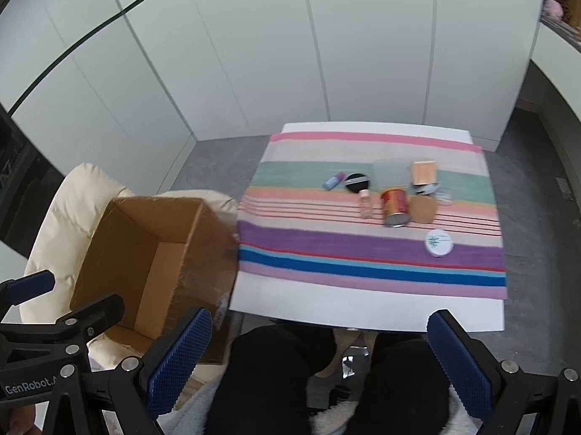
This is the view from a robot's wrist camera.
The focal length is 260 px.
[INFO] Euclidean distance the cork coaster located at (x=423, y=210) to the pink bottle located at (x=365, y=205): 12.5 centimeters.
[INFO] est. length of the red can: 7.8 centimeters.
[INFO] distance from camera to the red can: 48.1 centimeters.
